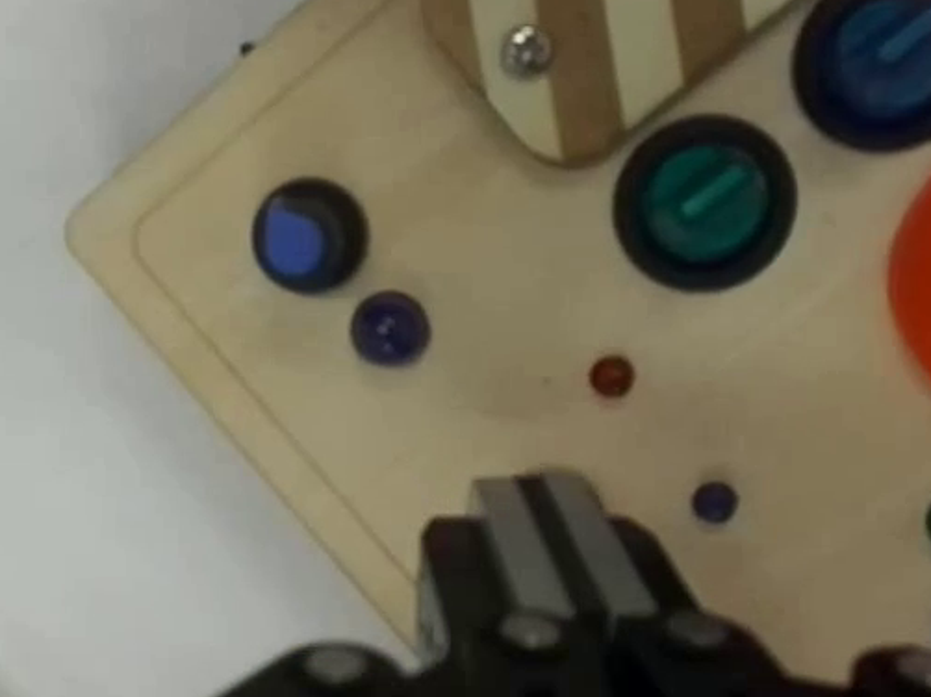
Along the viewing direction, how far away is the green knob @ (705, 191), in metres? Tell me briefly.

The green knob @ (705, 191) has a depth from the camera of 0.164 metres.

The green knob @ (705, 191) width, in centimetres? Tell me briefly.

The width of the green knob @ (705, 191) is 1.5 centimetres.

